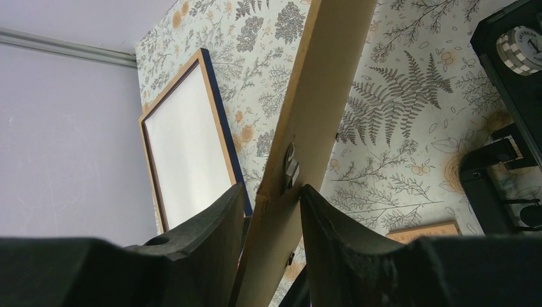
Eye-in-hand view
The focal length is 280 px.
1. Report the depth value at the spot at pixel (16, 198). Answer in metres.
0.602
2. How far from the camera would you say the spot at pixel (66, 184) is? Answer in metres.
0.672
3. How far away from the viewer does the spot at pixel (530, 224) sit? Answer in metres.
0.232
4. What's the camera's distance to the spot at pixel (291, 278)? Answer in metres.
0.440
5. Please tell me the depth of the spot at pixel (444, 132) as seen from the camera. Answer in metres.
0.293
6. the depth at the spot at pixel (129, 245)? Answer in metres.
0.748
